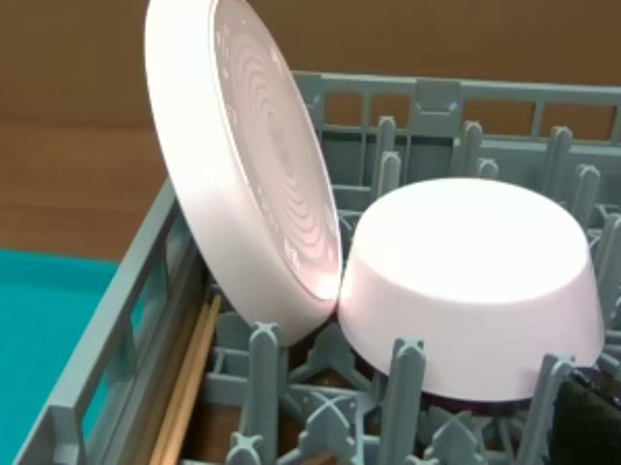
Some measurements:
* **the white bowl at pixel (468, 268) observed depth:** 27.4 cm
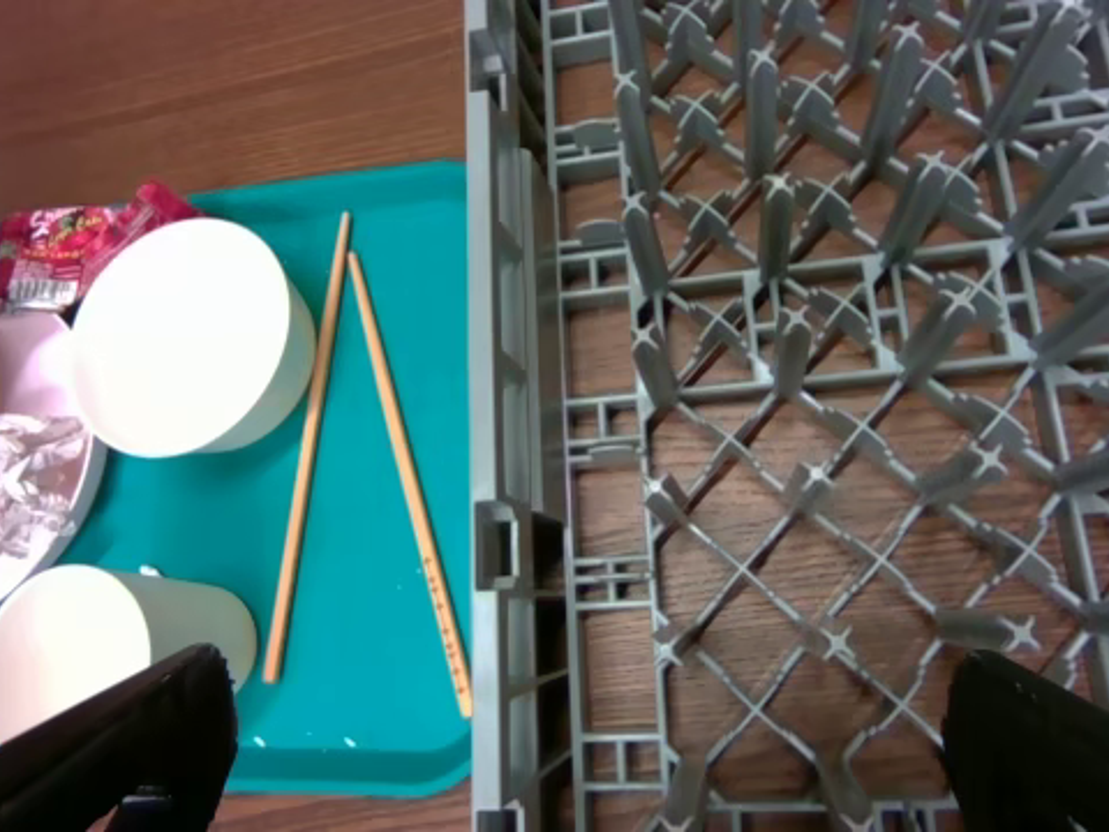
* **the bowl at pixel (195, 333) observed depth:** 38.1 cm
